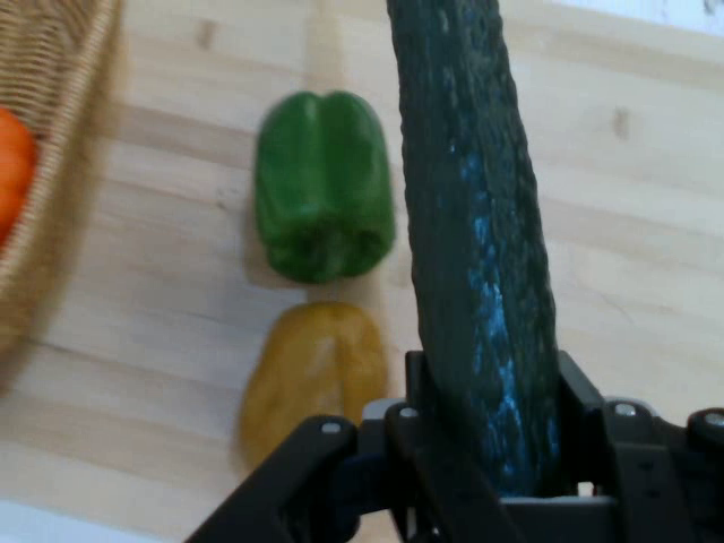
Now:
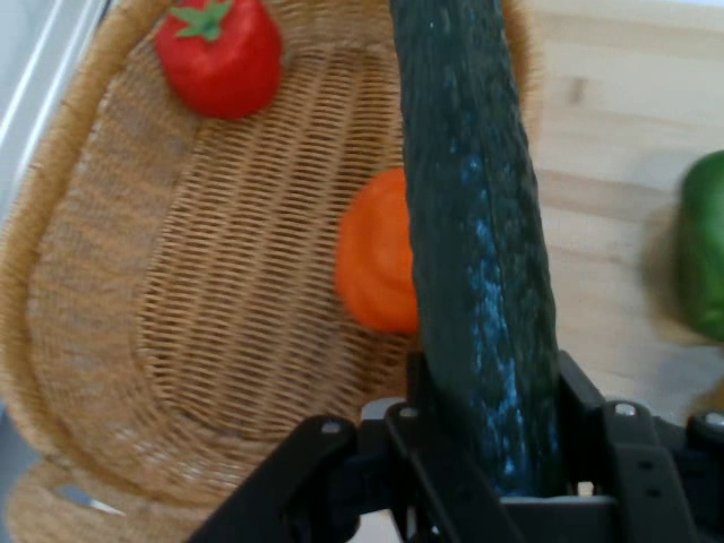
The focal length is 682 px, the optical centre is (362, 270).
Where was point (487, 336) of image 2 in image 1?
moved
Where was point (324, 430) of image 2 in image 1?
on the gripper
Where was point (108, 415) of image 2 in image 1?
out of view
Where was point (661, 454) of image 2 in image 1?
on the gripper
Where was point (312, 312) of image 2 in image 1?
out of view
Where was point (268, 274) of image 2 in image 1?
out of view
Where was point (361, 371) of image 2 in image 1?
out of view
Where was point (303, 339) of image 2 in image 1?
out of view
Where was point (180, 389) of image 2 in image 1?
out of view
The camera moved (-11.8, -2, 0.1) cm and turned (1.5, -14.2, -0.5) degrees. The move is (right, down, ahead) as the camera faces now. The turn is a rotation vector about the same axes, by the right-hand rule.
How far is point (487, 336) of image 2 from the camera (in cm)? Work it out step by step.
In image 1: it moved, so can't triangulate
Estimated depth ≈ 14.4 cm
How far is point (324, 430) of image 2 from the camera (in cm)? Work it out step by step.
In image 1: it moves with the camera, so can't triangulate
Estimated depth ≈ 13.2 cm
